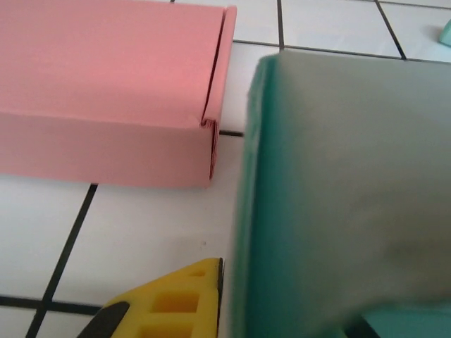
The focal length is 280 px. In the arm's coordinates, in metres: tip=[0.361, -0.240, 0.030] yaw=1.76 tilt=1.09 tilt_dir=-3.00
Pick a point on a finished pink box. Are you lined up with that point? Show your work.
Finished pink box: at (111, 84)
Where the gripper would land, going straight down: (222, 290)
Offset right in the picture ≈ -0.051 m
Offset up in the picture ≈ 0.072 m
Picture right, in the arm's axes = (cos(yaw), sin(yaw)) = (cos(1.76), sin(1.76)) = (-0.188, 0.982)
Picture up, in the arm's axes = (-sin(yaw), cos(yaw)) = (-0.982, -0.188)
Move = offset right · picture right + offset up · picture up = -0.051 · (-0.188, 0.982) + 0.072 · (-0.982, -0.188) = (-0.061, -0.064) m
Goal = tip + move = (0.361, -0.240) + (-0.061, -0.064) = (0.300, -0.304) m
Length of the move = √((-0.061)² + (-0.064)²) = 0.088 m
Lined up (within 0.02 m)? 0.088 ≥ 0.02, so no
